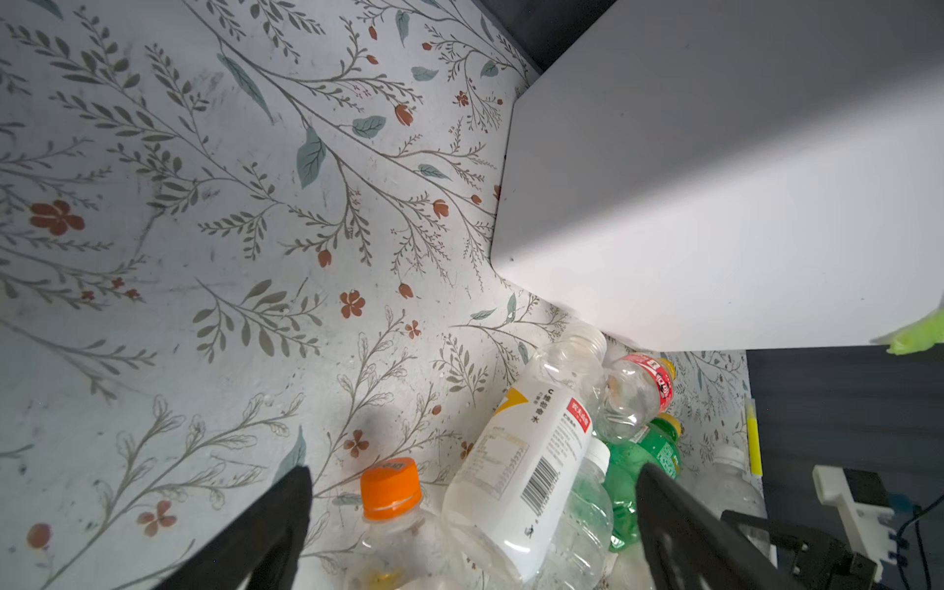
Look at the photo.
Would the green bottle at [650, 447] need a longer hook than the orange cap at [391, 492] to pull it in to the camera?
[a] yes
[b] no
a
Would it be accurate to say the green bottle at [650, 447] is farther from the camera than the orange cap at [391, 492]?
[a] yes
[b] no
a
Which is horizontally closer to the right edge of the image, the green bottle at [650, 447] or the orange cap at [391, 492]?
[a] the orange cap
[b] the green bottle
b
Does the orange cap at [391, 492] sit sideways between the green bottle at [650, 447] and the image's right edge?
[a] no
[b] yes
a
